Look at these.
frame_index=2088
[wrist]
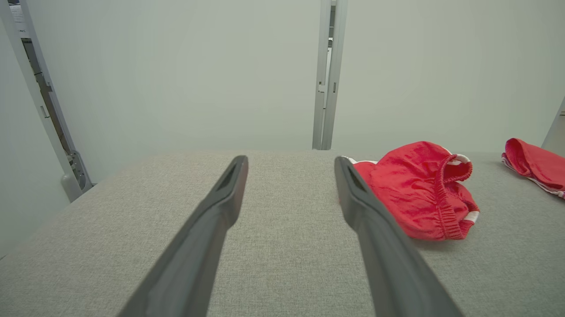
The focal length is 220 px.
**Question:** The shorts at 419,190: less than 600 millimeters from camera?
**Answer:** yes

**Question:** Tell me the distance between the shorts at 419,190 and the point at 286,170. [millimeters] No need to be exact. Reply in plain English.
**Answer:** Straight-line distance, the shorts at 419,190 to the point at 286,170: 232 millimeters.

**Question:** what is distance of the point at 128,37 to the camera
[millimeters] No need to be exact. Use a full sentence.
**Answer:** The camera sees the point at 128,37 at a depth of 700 millimeters.

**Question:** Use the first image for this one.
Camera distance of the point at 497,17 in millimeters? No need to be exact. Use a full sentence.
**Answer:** As far as I can tell, the point at 497,17 is 675 millimeters from the camera.

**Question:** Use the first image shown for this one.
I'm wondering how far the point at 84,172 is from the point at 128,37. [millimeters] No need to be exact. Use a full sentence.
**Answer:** The point at 128,37 and the point at 84,172 are 634 millimeters apart.

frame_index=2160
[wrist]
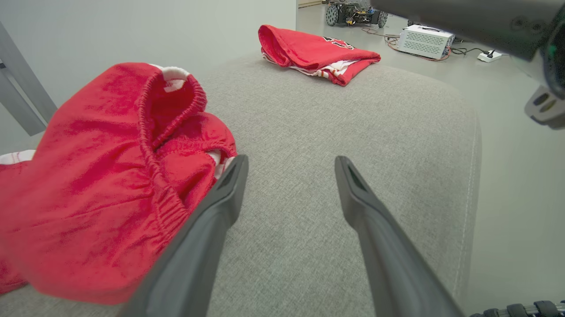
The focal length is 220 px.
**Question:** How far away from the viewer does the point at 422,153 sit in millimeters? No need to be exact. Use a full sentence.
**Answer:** Relative to the camera, the point at 422,153 sits at a depth of 243 millimeters.

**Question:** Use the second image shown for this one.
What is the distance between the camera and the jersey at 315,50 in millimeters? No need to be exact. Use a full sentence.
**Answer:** The camera's distance to the jersey at 315,50 comes out to 418 millimeters.

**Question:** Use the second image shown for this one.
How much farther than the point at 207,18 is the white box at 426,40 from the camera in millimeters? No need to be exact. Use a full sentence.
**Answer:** The additional distance from the camera to the white box at 426,40, beyond the point at 207,18, is 859 millimeters.

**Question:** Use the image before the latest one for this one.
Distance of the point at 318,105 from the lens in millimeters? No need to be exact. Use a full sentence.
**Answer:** The camera's distance to the point at 318,105 comes out to 801 millimeters.

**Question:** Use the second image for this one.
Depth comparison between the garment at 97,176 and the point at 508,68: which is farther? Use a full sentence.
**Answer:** Of the garment at 97,176 and the point at 508,68, the one farther from the camera is the point at 508,68.

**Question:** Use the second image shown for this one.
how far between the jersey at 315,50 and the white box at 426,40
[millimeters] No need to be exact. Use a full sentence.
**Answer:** A straight line from the jersey at 315,50 to the white box at 426,40 would be 1625 millimeters long.

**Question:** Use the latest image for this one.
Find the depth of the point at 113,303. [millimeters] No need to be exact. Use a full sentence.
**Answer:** As far as I can tell, the point at 113,303 is 111 millimeters from the camera.

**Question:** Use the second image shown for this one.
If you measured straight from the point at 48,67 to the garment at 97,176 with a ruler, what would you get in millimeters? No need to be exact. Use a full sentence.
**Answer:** Measured in 3D, the distance from the point at 48,67 to the garment at 97,176 is 544 millimeters.

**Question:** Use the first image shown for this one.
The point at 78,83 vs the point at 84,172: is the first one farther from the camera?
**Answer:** no

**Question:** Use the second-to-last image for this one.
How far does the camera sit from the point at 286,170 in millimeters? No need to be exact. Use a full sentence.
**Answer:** As far as I can tell, the point at 286,170 is 437 millimeters from the camera.

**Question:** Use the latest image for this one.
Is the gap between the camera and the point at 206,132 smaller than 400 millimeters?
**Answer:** yes

